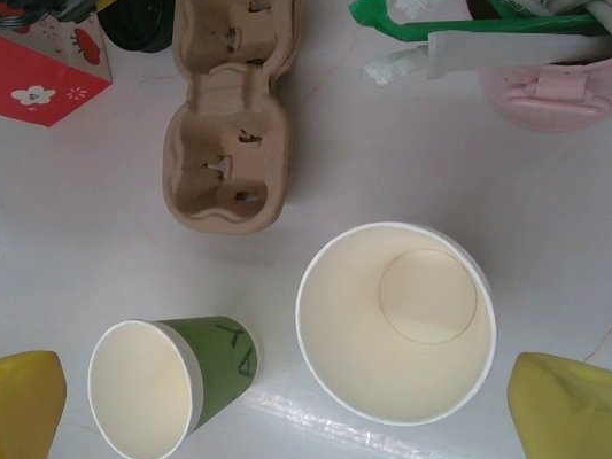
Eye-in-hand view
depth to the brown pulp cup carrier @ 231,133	36.8 cm
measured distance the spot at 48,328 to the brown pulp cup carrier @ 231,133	30.9 cm
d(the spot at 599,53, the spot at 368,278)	16.4 cm
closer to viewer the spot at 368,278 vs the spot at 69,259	the spot at 368,278
